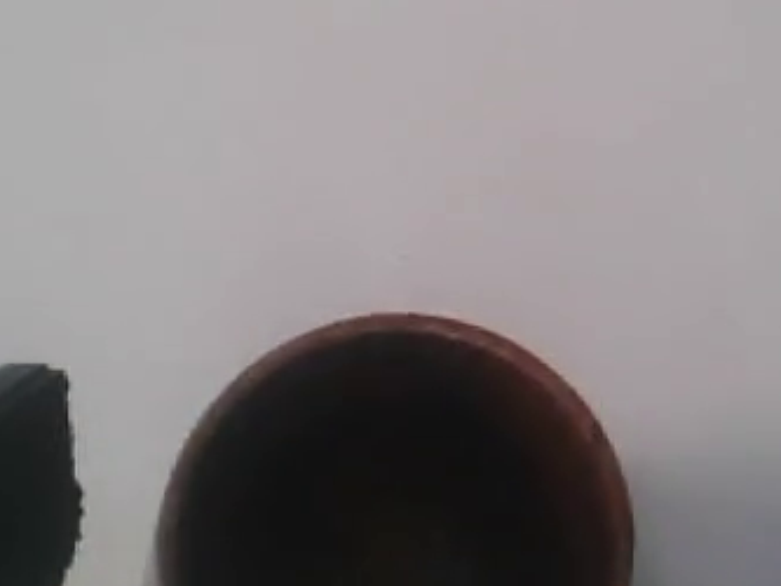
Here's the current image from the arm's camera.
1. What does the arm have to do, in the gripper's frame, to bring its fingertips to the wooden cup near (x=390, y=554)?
Left 2.6 cm, down 8.6 cm and forward 8.2 cm
